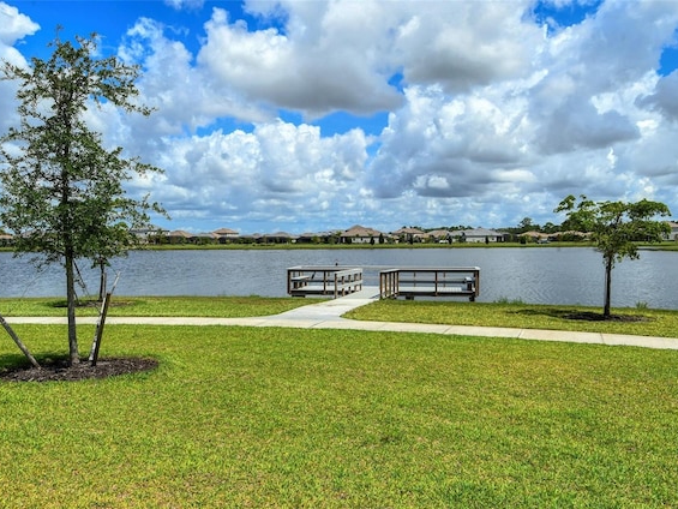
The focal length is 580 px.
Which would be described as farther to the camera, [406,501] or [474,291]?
[474,291]

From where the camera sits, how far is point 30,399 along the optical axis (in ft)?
24.5

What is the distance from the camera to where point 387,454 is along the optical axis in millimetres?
5451

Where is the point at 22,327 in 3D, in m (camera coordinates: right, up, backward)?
(-7.56, -1.74, -13.92)

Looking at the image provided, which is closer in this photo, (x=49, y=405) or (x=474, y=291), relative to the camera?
(x=49, y=405)

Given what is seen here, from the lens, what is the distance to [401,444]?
18.7 ft

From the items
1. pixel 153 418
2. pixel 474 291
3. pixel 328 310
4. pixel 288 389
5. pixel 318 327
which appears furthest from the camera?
pixel 474 291

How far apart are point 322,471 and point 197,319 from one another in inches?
426

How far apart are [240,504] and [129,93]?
704cm

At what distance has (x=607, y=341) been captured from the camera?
11.7m

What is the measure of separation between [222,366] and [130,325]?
576cm

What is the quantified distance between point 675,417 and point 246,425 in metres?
4.86

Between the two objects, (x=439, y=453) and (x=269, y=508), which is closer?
(x=269, y=508)

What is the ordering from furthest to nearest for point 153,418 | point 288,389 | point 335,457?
point 288,389, point 153,418, point 335,457

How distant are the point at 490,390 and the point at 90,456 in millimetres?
4900

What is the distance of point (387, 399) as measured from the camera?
23.9 feet

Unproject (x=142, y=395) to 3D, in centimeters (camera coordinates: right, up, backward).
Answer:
(-256, -184, -756)

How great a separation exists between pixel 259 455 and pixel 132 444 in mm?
1338

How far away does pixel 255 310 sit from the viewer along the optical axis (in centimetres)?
1741

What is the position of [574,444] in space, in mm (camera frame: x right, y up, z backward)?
(2324, -1880, -5683)

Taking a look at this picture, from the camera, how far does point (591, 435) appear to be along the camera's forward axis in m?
5.98

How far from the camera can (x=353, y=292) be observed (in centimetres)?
2431

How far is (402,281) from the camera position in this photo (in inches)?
1007
